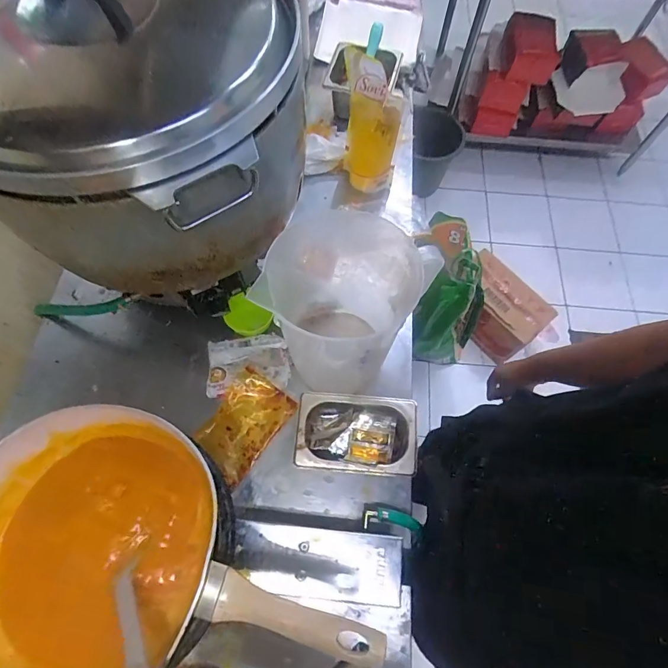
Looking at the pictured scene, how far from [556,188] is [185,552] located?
1967 millimetres

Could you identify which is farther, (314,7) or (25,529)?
(314,7)

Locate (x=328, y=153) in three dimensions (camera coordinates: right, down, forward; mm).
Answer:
(-12, -383, 862)

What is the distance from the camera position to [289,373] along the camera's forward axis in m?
0.701

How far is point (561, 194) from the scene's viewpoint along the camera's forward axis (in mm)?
1783

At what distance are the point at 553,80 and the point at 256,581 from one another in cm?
191.8

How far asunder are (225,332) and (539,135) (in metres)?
1.713

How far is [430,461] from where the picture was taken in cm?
65.0

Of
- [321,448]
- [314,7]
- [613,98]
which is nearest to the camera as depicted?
[321,448]

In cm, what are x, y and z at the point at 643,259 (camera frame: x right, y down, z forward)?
(128.5, -30.9, 168.9)

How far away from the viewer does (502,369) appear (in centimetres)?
75.8

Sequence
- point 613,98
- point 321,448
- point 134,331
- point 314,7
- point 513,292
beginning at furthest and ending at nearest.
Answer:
point 613,98
point 513,292
point 314,7
point 134,331
point 321,448

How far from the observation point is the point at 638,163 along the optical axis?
178.3 cm

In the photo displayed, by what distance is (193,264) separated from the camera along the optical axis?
559mm

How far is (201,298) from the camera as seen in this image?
0.668 m

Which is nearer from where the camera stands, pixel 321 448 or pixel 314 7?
pixel 321 448

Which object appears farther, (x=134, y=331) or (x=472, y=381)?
(x=472, y=381)

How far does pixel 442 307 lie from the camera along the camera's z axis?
1154 mm

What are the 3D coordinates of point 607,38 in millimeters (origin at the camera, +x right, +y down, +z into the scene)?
(1085, -1175, 1615)

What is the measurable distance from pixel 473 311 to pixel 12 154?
1.133m

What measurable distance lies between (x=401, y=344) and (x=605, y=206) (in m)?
1.578

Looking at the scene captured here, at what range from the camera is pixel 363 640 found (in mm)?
391

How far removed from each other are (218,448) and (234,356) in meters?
0.151
